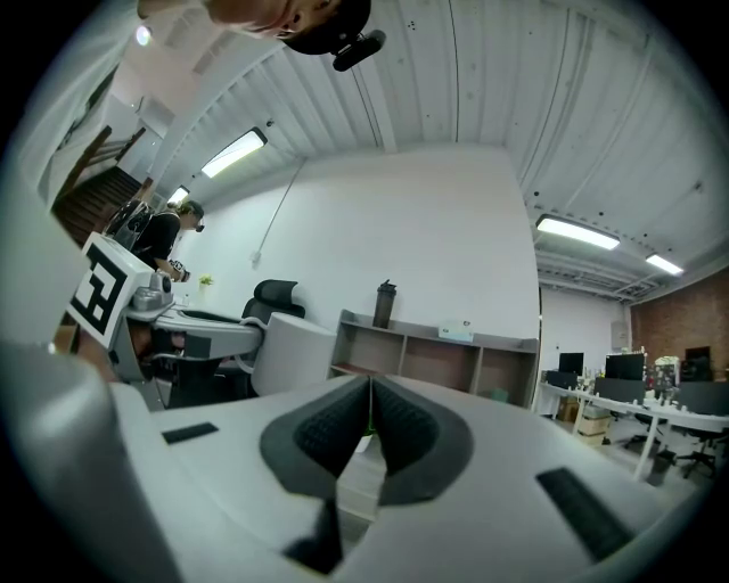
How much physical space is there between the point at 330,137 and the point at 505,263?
1890mm

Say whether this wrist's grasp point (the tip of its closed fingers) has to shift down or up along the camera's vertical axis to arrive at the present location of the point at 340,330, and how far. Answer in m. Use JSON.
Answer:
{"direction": "down", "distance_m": 0.140}

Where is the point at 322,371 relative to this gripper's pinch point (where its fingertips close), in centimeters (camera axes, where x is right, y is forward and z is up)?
(-4.2, 6.8, -3.7)

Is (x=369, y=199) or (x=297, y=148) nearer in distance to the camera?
(x=369, y=199)

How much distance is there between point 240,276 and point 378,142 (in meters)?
1.798

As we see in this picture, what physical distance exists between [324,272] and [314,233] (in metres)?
0.345

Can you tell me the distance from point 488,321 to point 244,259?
1915 mm

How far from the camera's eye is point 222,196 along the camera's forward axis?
2320 mm

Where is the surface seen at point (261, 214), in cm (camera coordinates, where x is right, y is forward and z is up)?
(-111.3, 155.3, 78.4)

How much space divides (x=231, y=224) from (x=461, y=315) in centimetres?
254.3

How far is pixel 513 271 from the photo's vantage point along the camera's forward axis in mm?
730

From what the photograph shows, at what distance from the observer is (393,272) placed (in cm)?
92.5

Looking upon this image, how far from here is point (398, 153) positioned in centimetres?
123.6

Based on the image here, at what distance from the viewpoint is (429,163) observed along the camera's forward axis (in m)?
1.101

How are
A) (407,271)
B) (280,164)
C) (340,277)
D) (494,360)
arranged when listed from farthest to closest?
(280,164)
(340,277)
(407,271)
(494,360)

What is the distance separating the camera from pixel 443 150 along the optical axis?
1111mm

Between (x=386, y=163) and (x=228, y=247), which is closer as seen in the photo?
(x=386, y=163)

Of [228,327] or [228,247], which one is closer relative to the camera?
[228,327]

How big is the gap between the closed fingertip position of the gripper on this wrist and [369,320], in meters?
0.777

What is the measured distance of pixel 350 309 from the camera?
3.067 ft

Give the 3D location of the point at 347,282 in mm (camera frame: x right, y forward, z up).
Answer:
(-115, 989, 38)

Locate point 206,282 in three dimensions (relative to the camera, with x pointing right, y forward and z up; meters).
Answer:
(-1.535, 1.288, 0.062)

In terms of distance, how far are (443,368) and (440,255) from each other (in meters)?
0.568

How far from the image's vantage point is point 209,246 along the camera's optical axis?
1.833 metres

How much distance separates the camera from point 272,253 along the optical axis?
1.283 meters

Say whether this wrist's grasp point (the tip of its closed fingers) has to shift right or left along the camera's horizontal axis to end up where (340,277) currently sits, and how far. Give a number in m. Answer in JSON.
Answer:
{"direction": "left", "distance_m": 0.159}

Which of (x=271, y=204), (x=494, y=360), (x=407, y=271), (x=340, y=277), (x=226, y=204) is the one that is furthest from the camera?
(x=226, y=204)
